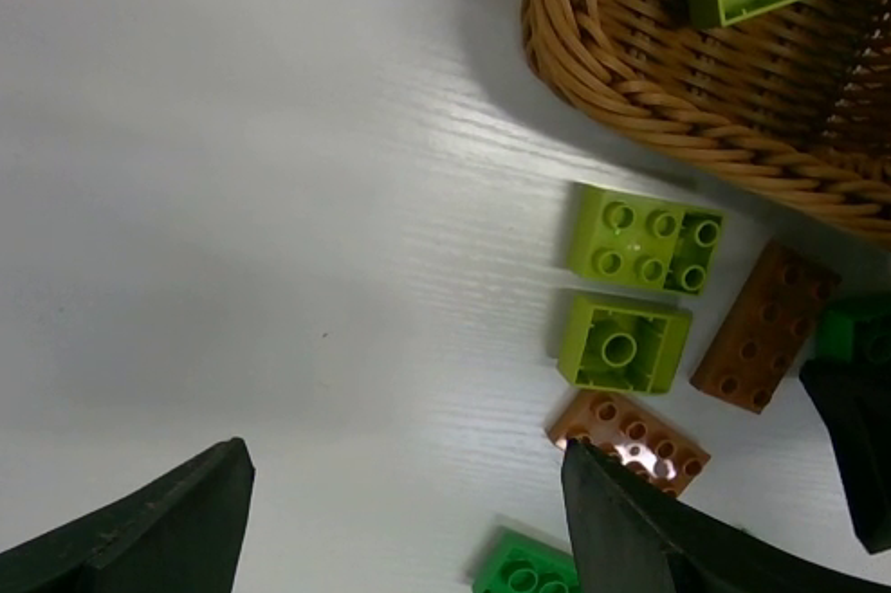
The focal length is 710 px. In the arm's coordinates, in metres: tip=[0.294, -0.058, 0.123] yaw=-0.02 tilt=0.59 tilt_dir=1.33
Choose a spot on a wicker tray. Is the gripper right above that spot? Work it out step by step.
Wicker tray: at (852, 105)
Going straight down, the gripper lands at: (370, 325)
Offset right in the picture ≈ 0.166 m
Offset up in the picture ≈ 0.075 m
Picture right, in the arm's axes = (cos(yaw), sin(yaw)) = (cos(-0.02), sin(-0.02)) = (1.000, -0.020)
Picture up, in the arm's axes = (-sin(yaw), cos(yaw)) = (0.020, 1.000)
Move = offset right · picture right + offset up · picture up = 0.166 · (1.000, -0.020) + 0.075 · (0.020, 1.000) = (0.168, 0.072) m
Goal = tip + move = (0.294, -0.058) + (0.168, 0.072) = (0.462, 0.014) m
Distance to move = √(0.168² + 0.072²) = 0.183 m
Lined up (within 0.02 m)? 0.183 ≥ 0.02, so no
